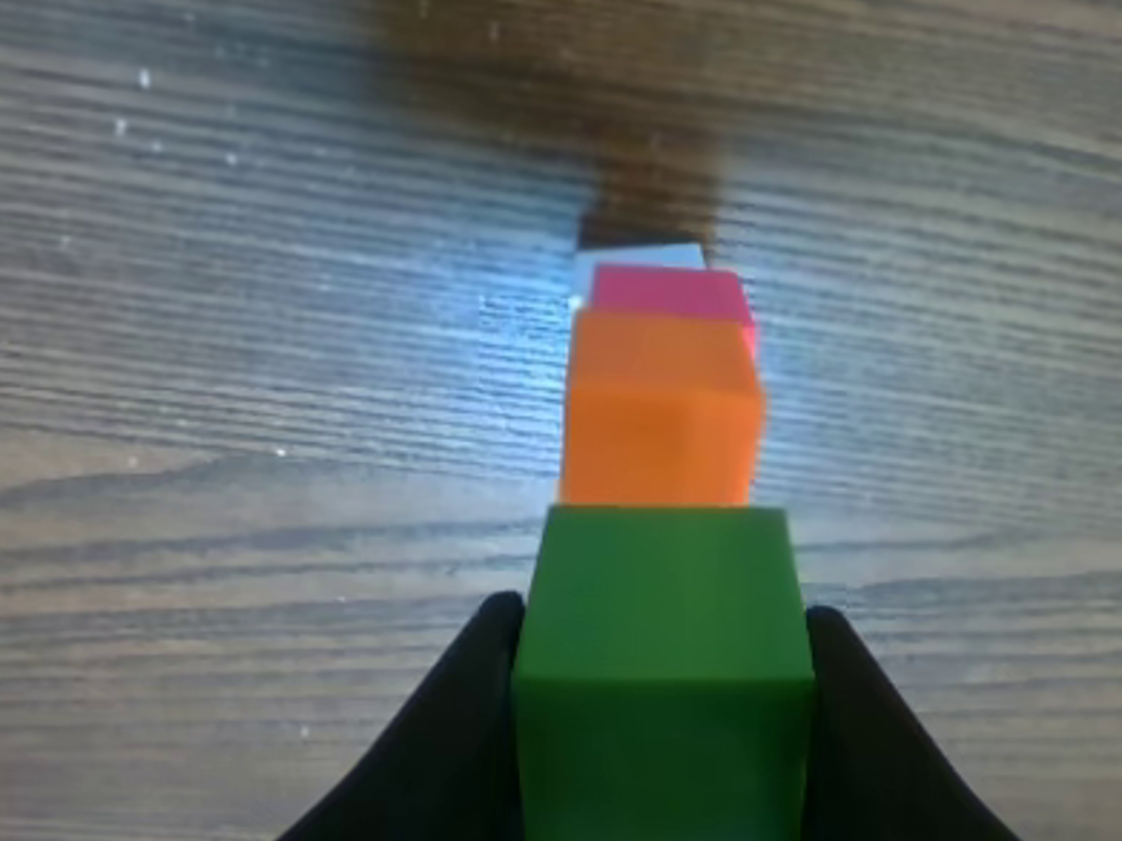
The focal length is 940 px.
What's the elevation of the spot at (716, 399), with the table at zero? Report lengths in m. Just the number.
0.071
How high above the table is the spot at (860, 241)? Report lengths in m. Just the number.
0.000
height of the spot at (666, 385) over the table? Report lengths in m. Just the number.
0.070
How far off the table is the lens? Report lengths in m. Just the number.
0.183
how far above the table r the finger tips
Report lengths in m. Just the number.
0.105
